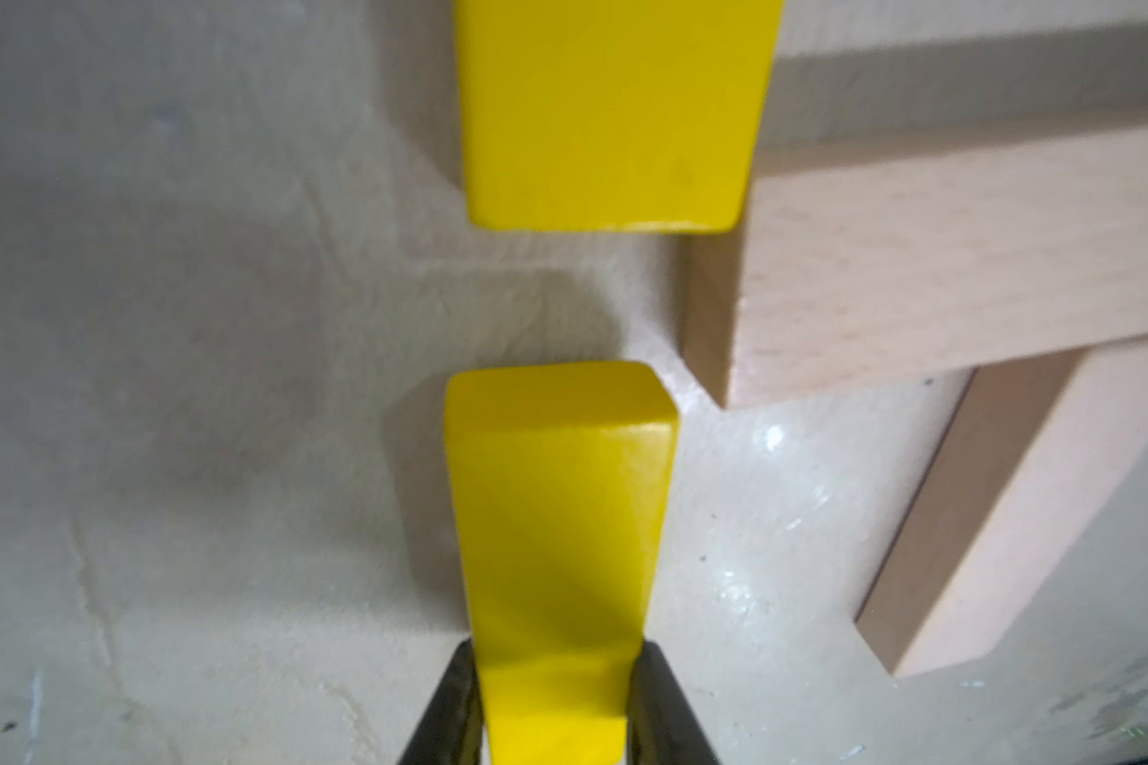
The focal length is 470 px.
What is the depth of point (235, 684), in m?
0.099
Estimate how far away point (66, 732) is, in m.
0.097
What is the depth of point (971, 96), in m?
0.064
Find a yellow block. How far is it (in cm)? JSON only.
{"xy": [559, 436], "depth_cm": 6.2}
